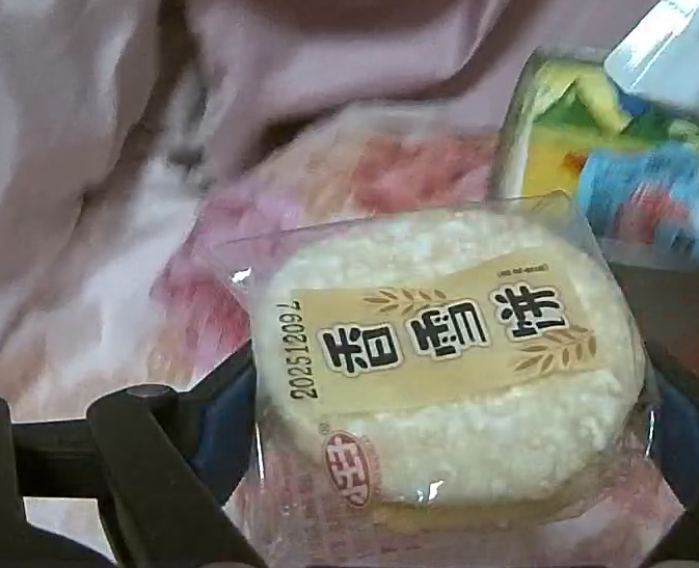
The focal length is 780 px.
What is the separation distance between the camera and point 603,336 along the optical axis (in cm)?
13.0

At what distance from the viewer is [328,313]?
0.14 meters

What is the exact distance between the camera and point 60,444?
3.68 inches

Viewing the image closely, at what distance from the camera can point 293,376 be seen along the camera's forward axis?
5.04 inches

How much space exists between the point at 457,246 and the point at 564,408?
0.04m

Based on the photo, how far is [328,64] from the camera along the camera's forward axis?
1.437ft

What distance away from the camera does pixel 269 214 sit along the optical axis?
33.7 centimetres

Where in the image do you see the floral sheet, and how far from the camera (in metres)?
[344, 184], 0.349 metres

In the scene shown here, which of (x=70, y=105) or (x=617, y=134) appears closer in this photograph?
(x=70, y=105)

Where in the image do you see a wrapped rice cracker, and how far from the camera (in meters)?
(448, 371), 0.128 meters

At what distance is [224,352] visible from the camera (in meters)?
0.31

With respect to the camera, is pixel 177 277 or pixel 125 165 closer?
pixel 177 277

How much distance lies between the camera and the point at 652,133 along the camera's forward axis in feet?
1.36

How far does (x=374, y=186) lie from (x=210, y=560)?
288mm

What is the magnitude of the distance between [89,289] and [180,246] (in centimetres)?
5.6

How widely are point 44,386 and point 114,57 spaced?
0.513 ft

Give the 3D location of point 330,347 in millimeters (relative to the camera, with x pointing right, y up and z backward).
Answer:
(-3, -11, -132)

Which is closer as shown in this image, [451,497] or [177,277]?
[451,497]

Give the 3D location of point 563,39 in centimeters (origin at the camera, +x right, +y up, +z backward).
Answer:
(15.5, 17.7, -53.2)
